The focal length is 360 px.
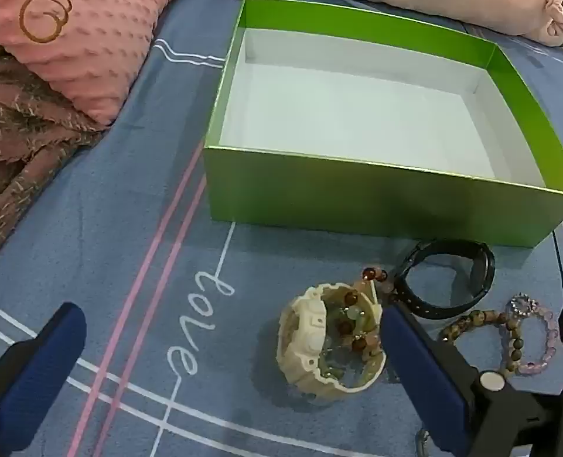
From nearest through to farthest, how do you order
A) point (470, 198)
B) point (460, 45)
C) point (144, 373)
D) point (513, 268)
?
point (144, 373)
point (470, 198)
point (513, 268)
point (460, 45)

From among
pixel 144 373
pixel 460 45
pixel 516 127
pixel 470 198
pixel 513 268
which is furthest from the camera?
pixel 460 45

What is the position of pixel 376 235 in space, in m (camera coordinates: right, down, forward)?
(0.068, 0.005, 0.250)

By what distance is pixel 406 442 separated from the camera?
0.179 metres

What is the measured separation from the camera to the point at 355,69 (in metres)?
0.345

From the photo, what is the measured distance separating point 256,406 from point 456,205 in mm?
172

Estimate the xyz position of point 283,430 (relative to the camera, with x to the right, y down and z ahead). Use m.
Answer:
(0.005, 0.113, 0.179)

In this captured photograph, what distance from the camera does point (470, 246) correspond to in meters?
0.231

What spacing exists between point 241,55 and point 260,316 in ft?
0.774

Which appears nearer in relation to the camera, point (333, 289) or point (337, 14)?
point (333, 289)

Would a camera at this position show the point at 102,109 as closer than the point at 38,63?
No

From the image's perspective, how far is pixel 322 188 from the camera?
20.7cm

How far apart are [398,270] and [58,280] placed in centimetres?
22.6

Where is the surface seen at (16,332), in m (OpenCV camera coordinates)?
(-0.169, 0.073, 0.181)

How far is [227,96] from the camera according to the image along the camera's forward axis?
24.3cm

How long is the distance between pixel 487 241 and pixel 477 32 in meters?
0.435

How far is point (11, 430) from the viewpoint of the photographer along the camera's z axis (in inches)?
2.13

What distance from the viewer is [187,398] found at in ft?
0.597

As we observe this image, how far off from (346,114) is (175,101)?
157 mm

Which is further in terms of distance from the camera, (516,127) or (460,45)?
(460,45)

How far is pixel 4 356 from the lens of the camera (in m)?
0.068

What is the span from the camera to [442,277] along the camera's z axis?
0.239 metres

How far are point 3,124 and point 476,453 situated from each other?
0.315 metres
